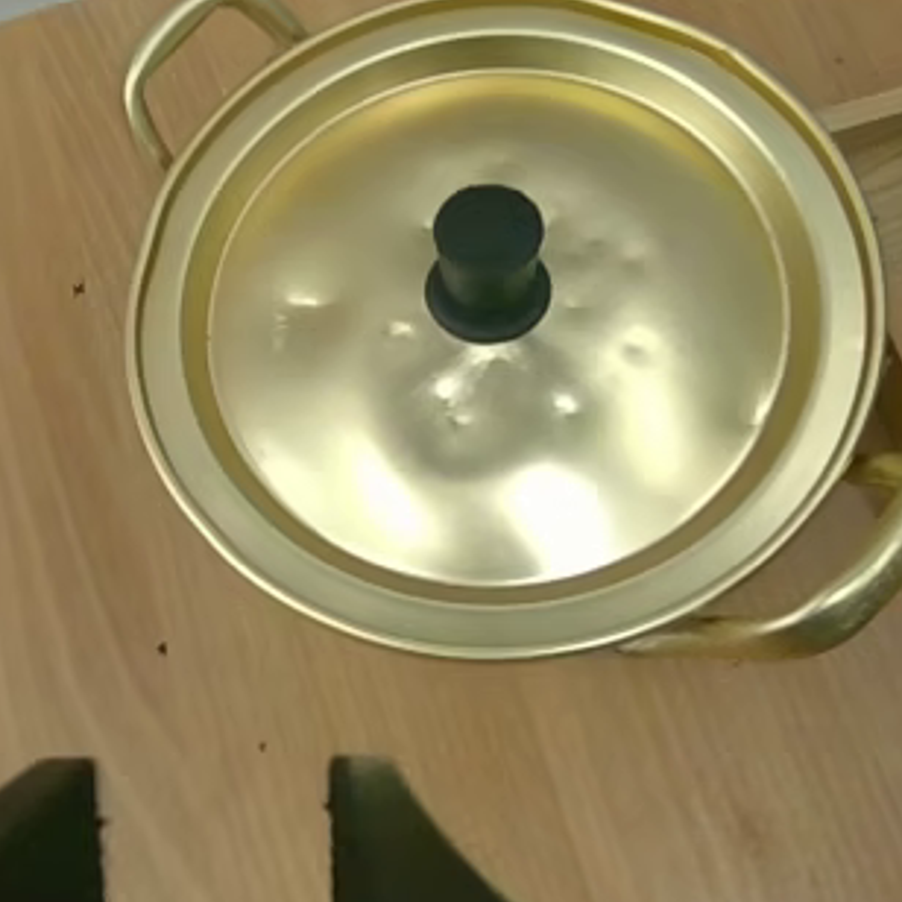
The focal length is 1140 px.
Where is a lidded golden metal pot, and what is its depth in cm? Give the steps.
Pixel: (162, 382)
Endpoints: (130, 322), (885, 322)
Size in the image = 885 - 130 = 755 px
Physical size: about 17.1 cm
Depth = focal length * physical size / size in the image = 1140 * 17.1 / 755 = 25.8 cm
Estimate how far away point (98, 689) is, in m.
0.323
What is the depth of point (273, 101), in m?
0.286
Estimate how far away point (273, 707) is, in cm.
31.5
